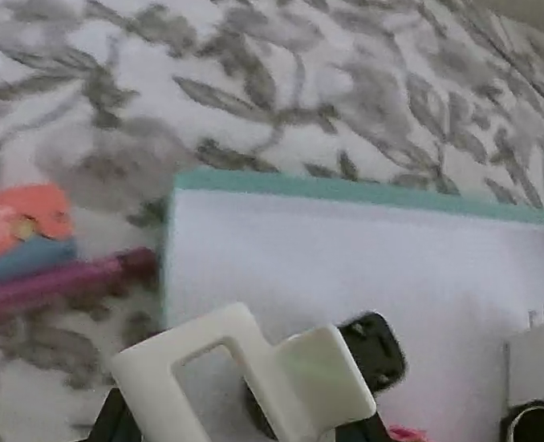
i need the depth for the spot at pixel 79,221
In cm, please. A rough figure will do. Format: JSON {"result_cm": 22}
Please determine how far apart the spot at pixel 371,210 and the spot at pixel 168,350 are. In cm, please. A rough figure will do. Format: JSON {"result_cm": 18}
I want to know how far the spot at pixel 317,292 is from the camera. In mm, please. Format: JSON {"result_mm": 239}
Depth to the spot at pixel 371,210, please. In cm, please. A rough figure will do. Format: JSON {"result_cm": 26}
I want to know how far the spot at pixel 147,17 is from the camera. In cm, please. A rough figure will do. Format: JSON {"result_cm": 29}
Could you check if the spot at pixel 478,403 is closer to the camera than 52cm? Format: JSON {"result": true}
